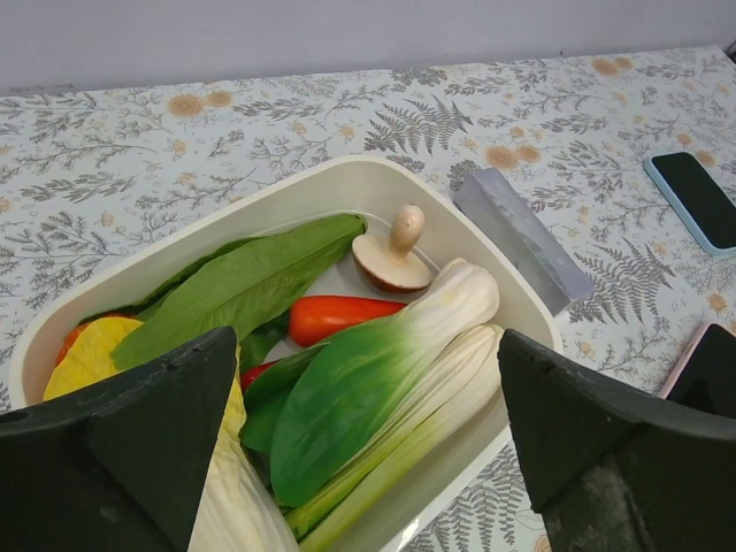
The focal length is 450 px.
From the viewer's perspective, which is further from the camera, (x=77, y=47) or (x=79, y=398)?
(x=77, y=47)

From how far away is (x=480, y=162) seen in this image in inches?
21.63

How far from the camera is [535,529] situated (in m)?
0.359

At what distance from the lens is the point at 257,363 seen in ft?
1.198

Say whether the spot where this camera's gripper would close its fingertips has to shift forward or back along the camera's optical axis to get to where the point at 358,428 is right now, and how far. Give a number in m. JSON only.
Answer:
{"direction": "forward", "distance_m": 0.159}

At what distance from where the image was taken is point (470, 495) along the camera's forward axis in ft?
1.199

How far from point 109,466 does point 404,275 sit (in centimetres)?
33.7

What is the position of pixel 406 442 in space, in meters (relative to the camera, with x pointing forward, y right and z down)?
(0.349, 0.029, 0.126)

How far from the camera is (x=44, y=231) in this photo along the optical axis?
1.412 ft

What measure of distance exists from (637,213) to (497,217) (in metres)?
0.213

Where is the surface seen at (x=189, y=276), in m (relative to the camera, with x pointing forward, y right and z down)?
(0.361, -0.146, -0.003)

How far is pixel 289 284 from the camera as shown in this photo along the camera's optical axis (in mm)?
382

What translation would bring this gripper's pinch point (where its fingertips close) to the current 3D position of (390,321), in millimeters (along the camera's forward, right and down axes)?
(202, 18, 13)

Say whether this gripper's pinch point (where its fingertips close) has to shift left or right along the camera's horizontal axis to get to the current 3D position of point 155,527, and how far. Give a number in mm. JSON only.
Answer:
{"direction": "left", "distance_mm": 44}

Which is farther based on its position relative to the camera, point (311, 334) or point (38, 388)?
point (311, 334)

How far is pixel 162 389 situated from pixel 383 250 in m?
0.324

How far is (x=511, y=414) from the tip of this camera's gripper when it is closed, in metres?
0.051

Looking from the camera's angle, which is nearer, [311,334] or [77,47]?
[311,334]

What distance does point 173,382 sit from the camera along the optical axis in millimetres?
102

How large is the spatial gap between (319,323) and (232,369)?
0.751 ft

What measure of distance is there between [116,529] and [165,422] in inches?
0.88

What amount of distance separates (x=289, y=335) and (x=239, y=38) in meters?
0.372

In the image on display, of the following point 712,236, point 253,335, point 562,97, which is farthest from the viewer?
point 562,97

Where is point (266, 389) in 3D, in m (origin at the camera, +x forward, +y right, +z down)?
(0.323, -0.075, 0.079)

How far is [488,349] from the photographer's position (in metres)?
0.374

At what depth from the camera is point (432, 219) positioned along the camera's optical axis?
0.415 metres

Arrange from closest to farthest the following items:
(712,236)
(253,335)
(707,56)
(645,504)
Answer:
(645,504) < (253,335) < (712,236) < (707,56)
